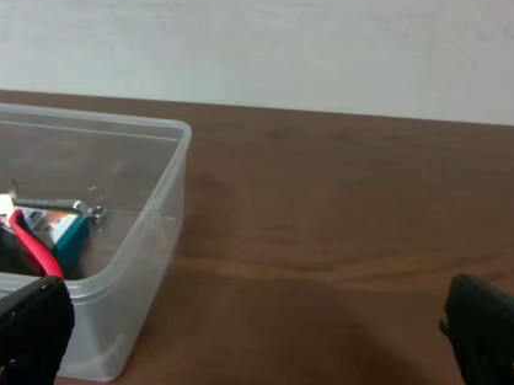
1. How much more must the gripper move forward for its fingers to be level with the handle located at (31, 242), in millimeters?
157
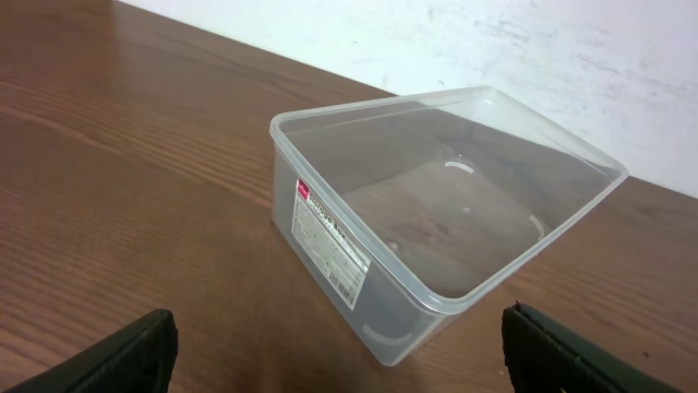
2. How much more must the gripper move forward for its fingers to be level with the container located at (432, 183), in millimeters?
319
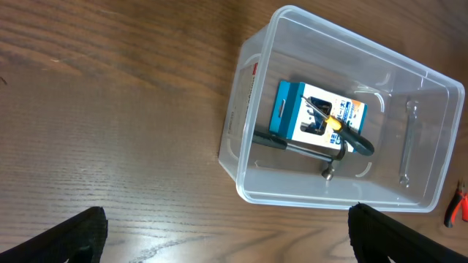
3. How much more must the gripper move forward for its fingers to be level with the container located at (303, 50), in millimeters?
263
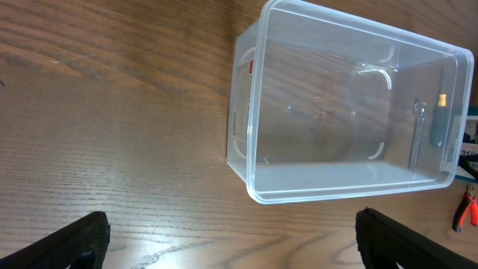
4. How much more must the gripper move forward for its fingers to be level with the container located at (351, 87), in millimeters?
298
